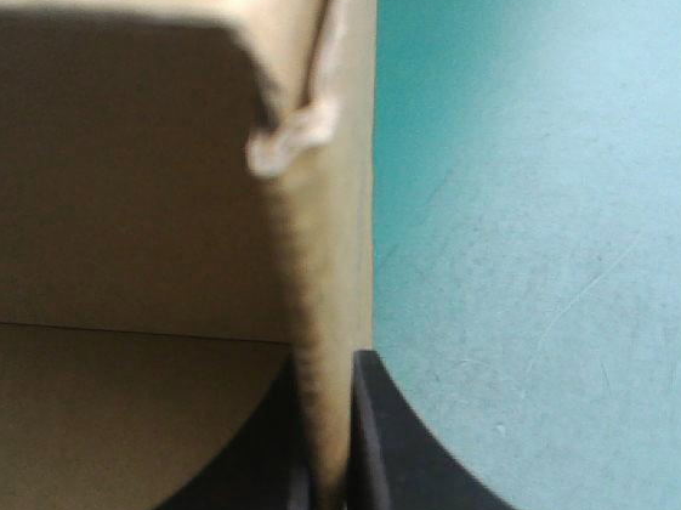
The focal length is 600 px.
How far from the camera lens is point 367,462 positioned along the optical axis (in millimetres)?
81

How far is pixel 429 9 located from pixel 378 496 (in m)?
0.363

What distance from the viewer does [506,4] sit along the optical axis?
0.380 m

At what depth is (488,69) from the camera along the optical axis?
0.346 m

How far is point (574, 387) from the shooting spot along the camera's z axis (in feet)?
0.771

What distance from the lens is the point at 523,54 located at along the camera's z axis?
352 mm

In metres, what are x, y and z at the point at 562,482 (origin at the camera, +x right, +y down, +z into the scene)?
(0.077, 0.079, 0.216)

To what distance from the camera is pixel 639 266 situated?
0.866 ft

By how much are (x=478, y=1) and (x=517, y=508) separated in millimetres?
303

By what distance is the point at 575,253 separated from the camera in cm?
27.1

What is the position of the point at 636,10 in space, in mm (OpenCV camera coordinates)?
(179, -149, 367)

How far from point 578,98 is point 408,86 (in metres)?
0.092

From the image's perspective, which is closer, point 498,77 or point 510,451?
point 510,451

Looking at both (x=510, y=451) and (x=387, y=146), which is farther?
(x=387, y=146)

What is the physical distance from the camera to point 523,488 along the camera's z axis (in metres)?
0.216

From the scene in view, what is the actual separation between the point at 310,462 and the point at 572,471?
16.9 centimetres

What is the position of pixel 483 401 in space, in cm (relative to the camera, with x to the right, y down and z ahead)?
(5.5, 5.6, 23.4)

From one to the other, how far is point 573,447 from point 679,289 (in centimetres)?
8.6

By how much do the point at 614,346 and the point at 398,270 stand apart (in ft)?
0.301

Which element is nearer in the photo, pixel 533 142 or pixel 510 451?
pixel 510 451

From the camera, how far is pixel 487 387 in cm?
23.8
